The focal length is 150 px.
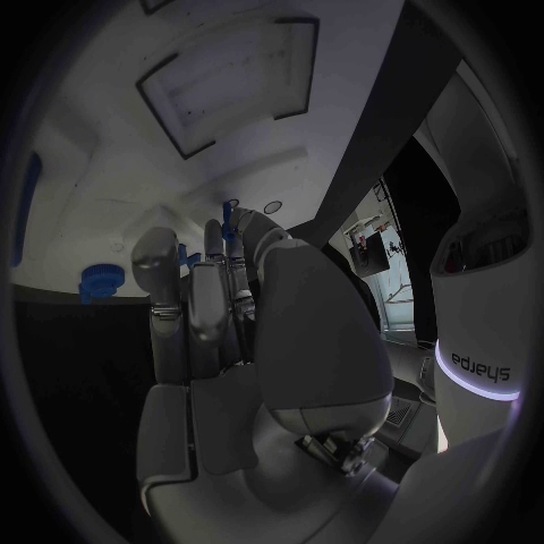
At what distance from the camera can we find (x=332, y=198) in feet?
0.73

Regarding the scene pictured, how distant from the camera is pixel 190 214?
0.422 feet

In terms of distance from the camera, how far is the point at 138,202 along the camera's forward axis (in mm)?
86

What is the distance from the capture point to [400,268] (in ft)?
9.36

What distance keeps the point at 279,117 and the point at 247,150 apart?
3.8 cm

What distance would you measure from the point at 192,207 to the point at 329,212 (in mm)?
245

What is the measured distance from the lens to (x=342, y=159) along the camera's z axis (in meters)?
0.13

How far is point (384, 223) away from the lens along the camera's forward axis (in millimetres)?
2586

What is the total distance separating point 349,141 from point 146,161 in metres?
0.16

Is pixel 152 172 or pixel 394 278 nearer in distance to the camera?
pixel 152 172

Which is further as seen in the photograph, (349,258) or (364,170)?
(349,258)

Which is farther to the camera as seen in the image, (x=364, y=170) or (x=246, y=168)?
(x=364, y=170)

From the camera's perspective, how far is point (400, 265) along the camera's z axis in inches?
112.00

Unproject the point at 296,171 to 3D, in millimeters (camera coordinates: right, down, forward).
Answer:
(25, -73, 127)

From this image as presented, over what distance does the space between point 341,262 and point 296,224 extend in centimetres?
143.0

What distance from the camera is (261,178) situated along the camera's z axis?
11.9cm

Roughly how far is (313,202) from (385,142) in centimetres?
11.8

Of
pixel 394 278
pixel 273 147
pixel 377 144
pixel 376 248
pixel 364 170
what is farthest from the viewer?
pixel 394 278

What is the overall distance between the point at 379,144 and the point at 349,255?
5.555 ft

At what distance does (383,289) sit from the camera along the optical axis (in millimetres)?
3338

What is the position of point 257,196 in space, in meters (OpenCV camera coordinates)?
(-0.010, -0.058, 0.142)

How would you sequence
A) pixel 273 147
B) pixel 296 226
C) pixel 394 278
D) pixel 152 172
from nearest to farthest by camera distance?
pixel 152 172 < pixel 273 147 < pixel 296 226 < pixel 394 278

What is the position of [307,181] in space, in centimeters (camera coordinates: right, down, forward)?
(4.3, -7.9, 15.3)
